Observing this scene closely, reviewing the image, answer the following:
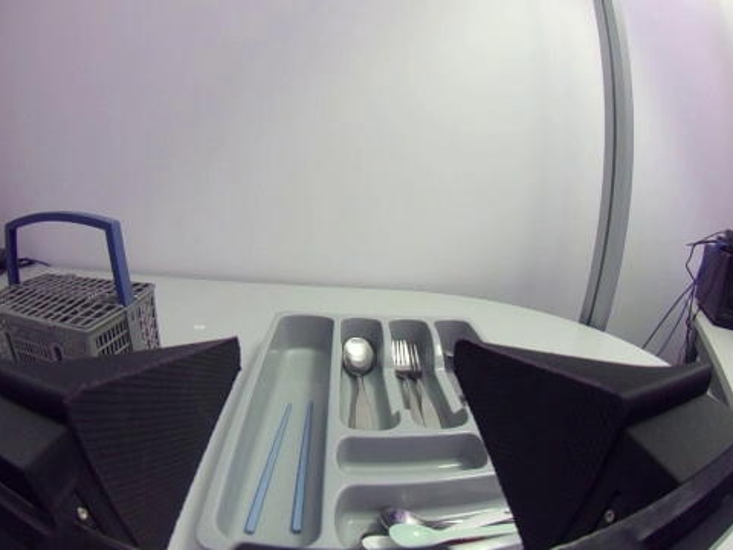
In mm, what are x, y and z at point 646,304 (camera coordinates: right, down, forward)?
(987, 119, 926)

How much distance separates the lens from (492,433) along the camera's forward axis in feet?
0.27

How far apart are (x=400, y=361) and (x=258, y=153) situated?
1.831 ft

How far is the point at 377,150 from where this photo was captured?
747 millimetres

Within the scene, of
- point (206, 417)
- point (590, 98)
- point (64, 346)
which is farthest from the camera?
point (590, 98)

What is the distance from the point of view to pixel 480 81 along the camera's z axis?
2.325ft

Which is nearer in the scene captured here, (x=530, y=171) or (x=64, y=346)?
(x=64, y=346)

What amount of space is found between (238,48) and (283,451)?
81.5 centimetres

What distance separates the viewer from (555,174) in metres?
0.79

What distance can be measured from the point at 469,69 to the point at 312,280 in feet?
2.10

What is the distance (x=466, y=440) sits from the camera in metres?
0.27

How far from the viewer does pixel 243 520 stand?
20.8cm

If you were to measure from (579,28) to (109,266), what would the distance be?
4.926 feet

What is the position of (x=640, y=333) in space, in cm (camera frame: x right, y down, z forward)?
(99.4, 22.6, 95.7)

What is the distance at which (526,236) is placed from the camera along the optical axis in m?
0.83

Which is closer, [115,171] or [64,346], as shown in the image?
[64,346]

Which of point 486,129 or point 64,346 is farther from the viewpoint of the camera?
point 486,129

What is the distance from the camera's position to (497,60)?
2.272ft

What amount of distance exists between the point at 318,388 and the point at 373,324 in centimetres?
12.5

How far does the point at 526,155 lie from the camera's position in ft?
2.52

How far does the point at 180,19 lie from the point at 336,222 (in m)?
0.68

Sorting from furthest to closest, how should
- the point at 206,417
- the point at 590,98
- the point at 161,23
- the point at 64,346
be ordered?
the point at 590,98 > the point at 161,23 > the point at 64,346 > the point at 206,417

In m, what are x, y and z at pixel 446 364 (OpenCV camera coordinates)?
(0.114, 0.127, 0.474)
